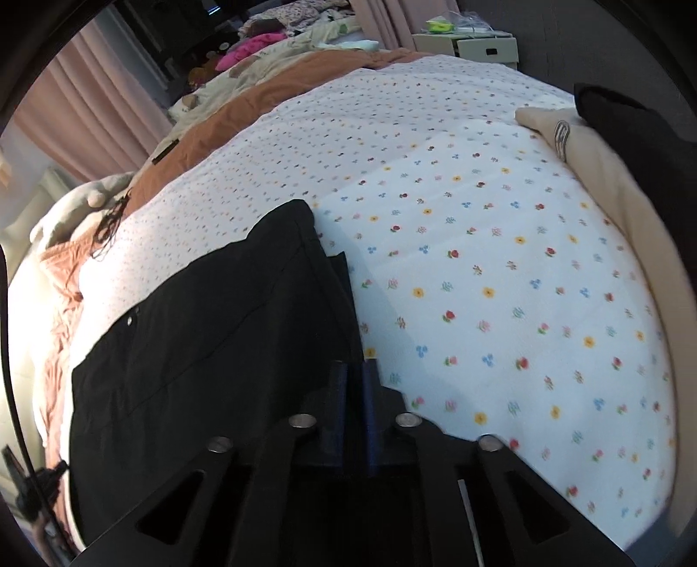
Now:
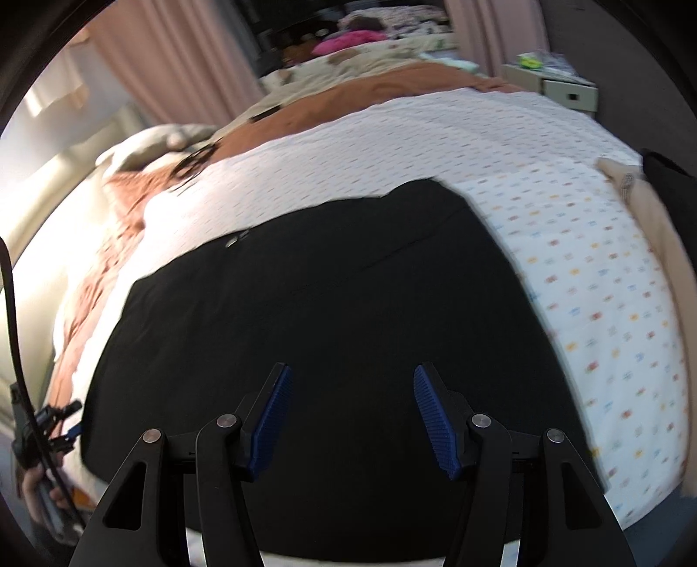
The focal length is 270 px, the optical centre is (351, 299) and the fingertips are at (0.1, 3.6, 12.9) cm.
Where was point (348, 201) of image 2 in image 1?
[211, 255]
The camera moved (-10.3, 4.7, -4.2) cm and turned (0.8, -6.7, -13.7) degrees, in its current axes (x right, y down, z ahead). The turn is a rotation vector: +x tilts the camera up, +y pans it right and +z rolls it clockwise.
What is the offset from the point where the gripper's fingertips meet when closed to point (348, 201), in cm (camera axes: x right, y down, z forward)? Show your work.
Match in image 1: (211, 255)
Lens distortion: too large to triangulate
Depth by eye ~ 32.9 cm
Right of the camera ~ -0.4 cm
Down from the camera ~ -12.6 cm
Offset = (right, down, depth) - fingertips = (-0.4, -12.6, 32.9) - (0.1, 3.6, 12.9) = (-0.5, -16.2, 20.0) cm
Between the fingers? no
